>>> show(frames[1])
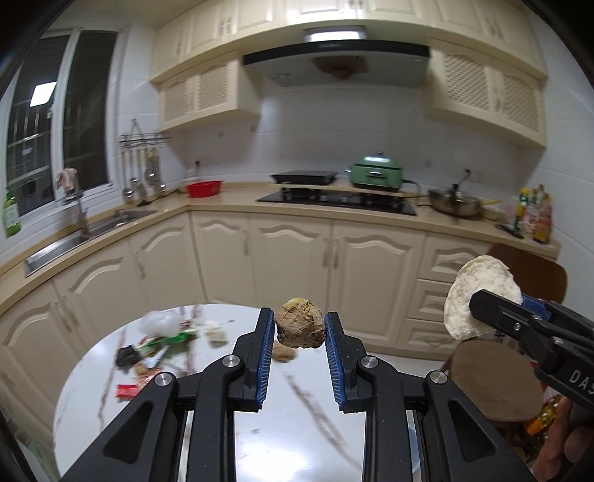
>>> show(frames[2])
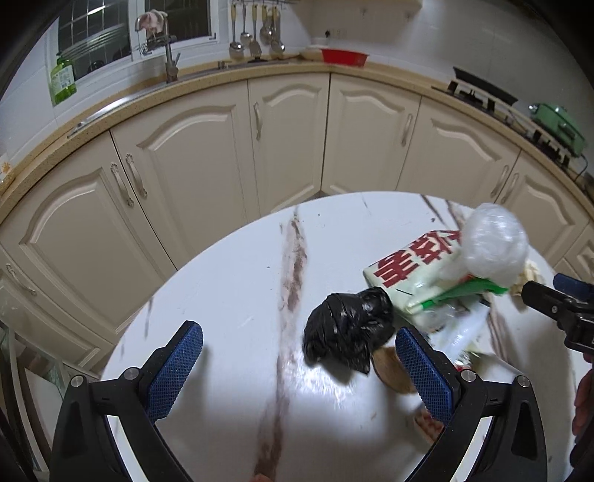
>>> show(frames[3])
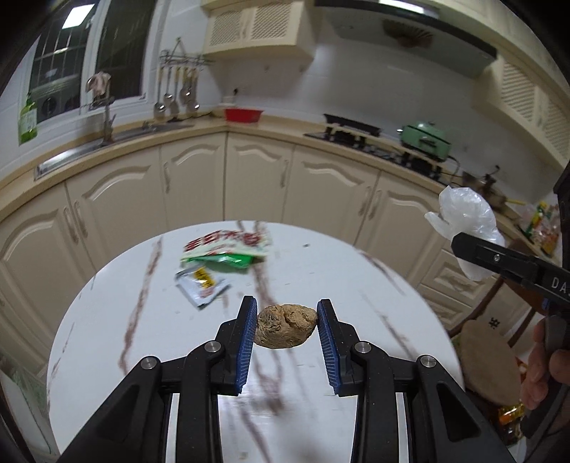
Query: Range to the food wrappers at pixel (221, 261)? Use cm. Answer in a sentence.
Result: In this image, the depth of the food wrappers at pixel (221, 261) is roughly 34.9 centimetres.
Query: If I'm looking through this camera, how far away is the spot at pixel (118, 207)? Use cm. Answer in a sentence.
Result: From the lens, the spot at pixel (118, 207) is about 69.3 centimetres away.
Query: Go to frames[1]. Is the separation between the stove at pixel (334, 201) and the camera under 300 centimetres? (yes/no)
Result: Yes.
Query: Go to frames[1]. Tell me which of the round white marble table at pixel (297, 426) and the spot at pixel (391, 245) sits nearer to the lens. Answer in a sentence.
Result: In the comparison between the round white marble table at pixel (297, 426) and the spot at pixel (391, 245), the closer to the camera is the round white marble table at pixel (297, 426).
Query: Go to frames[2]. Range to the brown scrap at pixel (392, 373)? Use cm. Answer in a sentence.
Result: From where the picture was taken, the brown scrap at pixel (392, 373) is about 13.1 centimetres away.
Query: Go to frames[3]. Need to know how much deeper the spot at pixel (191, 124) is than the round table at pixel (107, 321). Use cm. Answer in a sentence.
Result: The depth of the spot at pixel (191, 124) exceeds that of the round table at pixel (107, 321) by 84.8 centimetres.
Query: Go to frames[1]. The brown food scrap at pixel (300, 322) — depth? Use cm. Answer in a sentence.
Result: Looking through the camera, the brown food scrap at pixel (300, 322) is about 12.0 centimetres away.
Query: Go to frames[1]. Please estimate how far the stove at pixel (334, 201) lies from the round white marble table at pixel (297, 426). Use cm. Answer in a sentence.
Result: The distance separating the stove at pixel (334, 201) and the round white marble table at pixel (297, 426) is roughly 97.9 centimetres.
